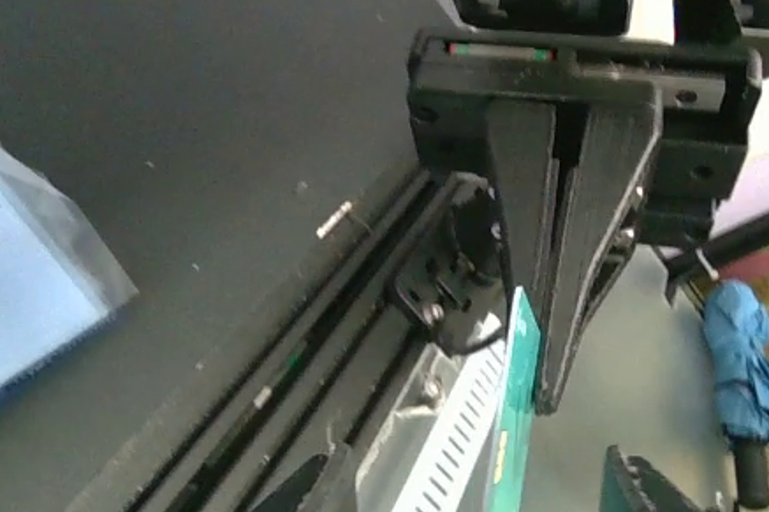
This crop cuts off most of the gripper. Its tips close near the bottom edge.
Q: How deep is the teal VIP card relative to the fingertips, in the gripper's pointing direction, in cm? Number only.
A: 4.0
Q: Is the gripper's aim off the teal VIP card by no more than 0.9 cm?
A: no
